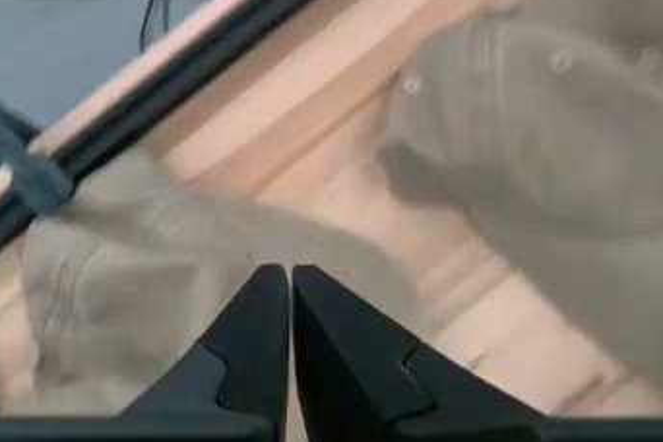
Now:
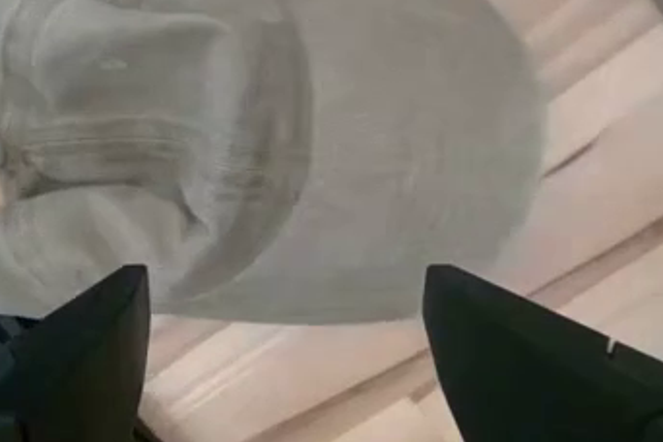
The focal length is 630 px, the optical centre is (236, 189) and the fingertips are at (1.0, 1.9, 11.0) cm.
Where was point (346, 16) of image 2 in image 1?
[288, 262]
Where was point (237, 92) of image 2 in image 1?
[208, 310]
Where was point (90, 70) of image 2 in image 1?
[114, 293]
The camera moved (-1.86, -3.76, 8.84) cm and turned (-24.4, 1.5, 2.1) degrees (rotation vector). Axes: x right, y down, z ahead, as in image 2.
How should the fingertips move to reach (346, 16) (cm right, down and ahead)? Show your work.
Same point in image 1: (288, 262)
Lens distortion: small
Without the rotation = (288, 262) rotated by (24.4, -1.5, -2.1) degrees = (271, -15)
Disparity in x = 271 - 346 = -75 px
Pixels from centre = 271 - 236 = 35 px
Depth = (focal length * move right - pixels from centre * move ahead) / disparity = (630 * (-1.86) - 35 * 8.84) / (-75) = (-1171.8 - 309.4) / (-75) = -1481.2 / (-75) = 19.7 cm
Right of the camera = (x - centre x) * depth / focal length = (346 - 236) * 19.7 / 630 = 3.4 cm
Down from the camera = (y - centre y) * depth / focal length = (16 - 189) * 19.7 / 630 = -5.4 cm
Offset = (right, down, depth) - fingertips = (3.4, -5.4, 19.7) - (1.0, 1.9, 11.0) = (2.4, -7.3, 8.7) cm
Between the fingers? no
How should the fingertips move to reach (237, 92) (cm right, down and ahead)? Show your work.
Same point in image 1: (208, 310)
Lens distortion: small
Without the rotation = (208, 310) rotated by (24.4, -1.5, -2.1) degrees = (190, 39)
Disparity in y = 39 - 92 = -53 px
Pixels from centre = 39 - 189 = -150 px
Depth = (focal length * move down - pixels from centre * move ahead) / disparity = (630 * (-3.76) - (-150) * 8.84) / (-53) = (-2368.8 - (-1326)) / (-53) = -1042.8 / (-53) = 19.7 cm
Right of the camera = (x - centre x) * depth / focal length = (237 - 236) * 19.7 / 630 = 0.0 cm
Down from the camera = (y - centre y) * depth / focal length = (92 - 189) * 19.7 / 630 = -3.0 cm
Offset = (right, down, depth) - fingertips = (0.0, -3.0, 19.7) - (1.0, 1.9, 11.0) = (-1.0, -4.9, 8.7) cm
Between the fingers? no
